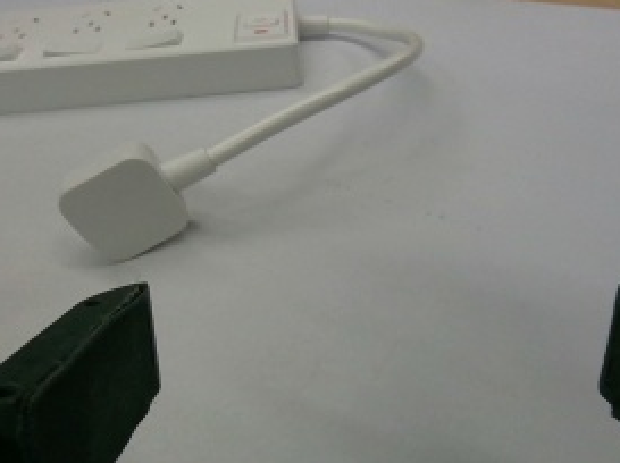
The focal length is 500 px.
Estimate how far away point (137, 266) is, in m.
0.185
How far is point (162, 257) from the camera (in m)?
0.187
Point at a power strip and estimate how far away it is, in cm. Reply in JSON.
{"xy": [169, 48], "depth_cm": 25.8}
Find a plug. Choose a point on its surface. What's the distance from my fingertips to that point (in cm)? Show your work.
Where the fingertips would meet: pixel (372, 298), depth ≈ 11.2 cm
Plug: pixel (121, 200), depth ≈ 17.2 cm
Ahead = object depth - fingertip depth = 17.2 - 11.2 = 6.0 cm
Right of the fingertips ≈ -8.3 cm
Down from the fingertips ≈ -3.1 cm
Straight-line distance = sqrt(ahead^2 + right^2 + down^2) = sqrt(6.0^2 + (-8.3)^2 + (-3.1)^2) = 10.7 cm
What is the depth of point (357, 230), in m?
0.192
